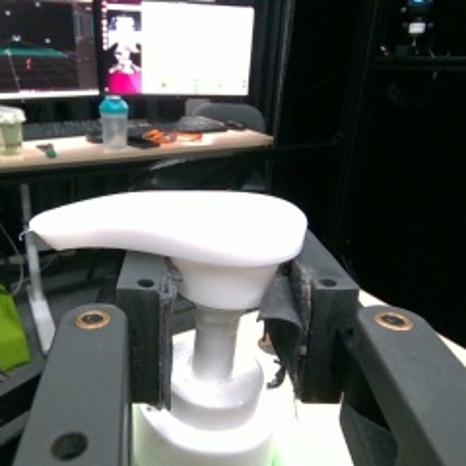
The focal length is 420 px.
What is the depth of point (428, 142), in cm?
129.9
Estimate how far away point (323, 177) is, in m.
1.55
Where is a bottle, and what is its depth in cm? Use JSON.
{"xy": [111, 107], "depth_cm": 127.9}
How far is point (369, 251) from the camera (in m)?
1.56
